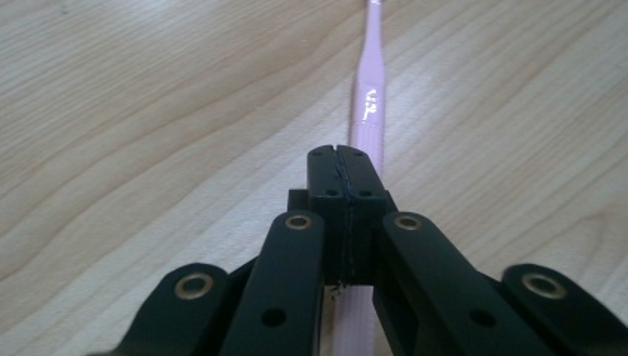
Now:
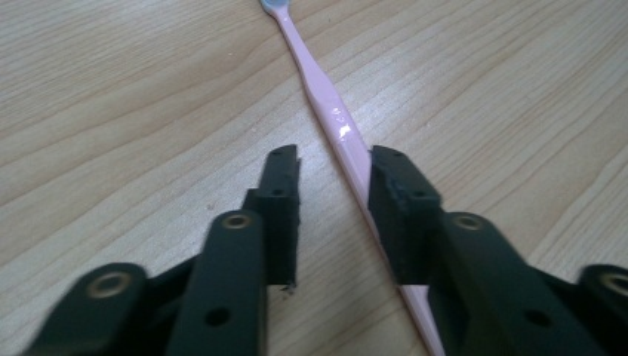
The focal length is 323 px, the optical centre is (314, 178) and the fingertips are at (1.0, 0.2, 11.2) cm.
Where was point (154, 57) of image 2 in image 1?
[232, 47]
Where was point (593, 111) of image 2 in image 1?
out of view
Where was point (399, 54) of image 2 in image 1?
[472, 31]
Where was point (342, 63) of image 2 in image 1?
[417, 43]
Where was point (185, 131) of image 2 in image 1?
[268, 117]
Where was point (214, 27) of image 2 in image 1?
[284, 16]
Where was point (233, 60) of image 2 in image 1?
[307, 46]
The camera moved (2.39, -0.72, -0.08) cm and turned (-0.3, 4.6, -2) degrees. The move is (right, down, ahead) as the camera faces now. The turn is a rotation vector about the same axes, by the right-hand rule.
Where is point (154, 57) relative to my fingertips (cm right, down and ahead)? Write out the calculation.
Match in image 1: (232, 47)
Lens distortion: small
With the camera's turn undone = (232, 47) rotated by (0.3, -4.6, 2) degrees = (208, 39)
Disparity in x = 208 - 154 = 54 px
Pixels from centre = 208 - 314 = -106 px
Depth = (focal length * move right - pixels from centre * move ahead) / disparity = (323 * 2.39 - (-106) * (-0.08)) / 54 = (771.97 - 8.48) / 54 = 763.49 / 54 = 14.1 cm
Right of the camera = (x - centre x) * depth / focal length = (154 - 314) * 14.1 / 323 = -7.0 cm
Down from the camera = (y - centre y) * depth / focal length = (57 - 178) * 14.1 / 323 = -5.3 cm
Offset = (right, down, depth) - fingertips = (-7.0, -5.3, 14.1) - (1.0, 0.2, 11.2) = (-8.0, -5.5, 2.9) cm
If I closed now, would that point be between the fingertips? no
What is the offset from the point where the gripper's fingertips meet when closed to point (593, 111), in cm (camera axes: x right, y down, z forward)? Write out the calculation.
Match in image 1: out of view, so can't triangulate
Estimated depth: about 15.9 cm
Right of the camera: about 13.9 cm
Down from the camera: about -3.3 cm
Offset = (right, down, depth) - fingertips = (13.9, -3.3, 15.9) - (1.0, 0.2, 11.2) = (12.9, -3.5, 4.7) cm
If I closed now, would that point be between the fingertips? no
